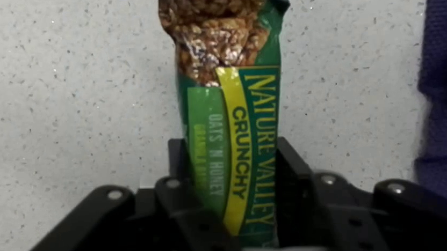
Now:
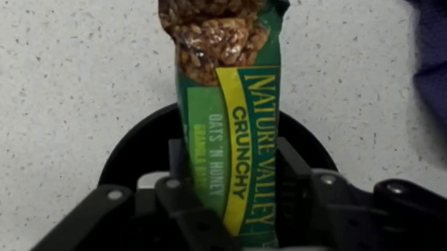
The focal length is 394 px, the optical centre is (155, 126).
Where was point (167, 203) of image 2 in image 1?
on the gripper
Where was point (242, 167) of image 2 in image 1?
moved
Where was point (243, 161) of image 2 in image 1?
moved
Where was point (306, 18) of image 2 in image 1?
[325, 96]
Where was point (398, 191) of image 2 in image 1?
on the gripper
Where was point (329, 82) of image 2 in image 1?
[337, 156]
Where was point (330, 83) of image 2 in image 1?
[337, 157]
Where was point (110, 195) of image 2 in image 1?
on the gripper
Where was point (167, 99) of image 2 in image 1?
hidden
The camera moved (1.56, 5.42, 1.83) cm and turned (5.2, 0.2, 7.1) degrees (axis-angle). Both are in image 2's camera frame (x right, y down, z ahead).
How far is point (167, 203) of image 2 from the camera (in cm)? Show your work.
Same point in image 1: it moves with the camera, so can't triangulate
Estimated depth ≈ 11.4 cm
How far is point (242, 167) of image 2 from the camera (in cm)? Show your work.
Same point in image 1: it moved, so can't triangulate
Estimated depth ≈ 15.4 cm
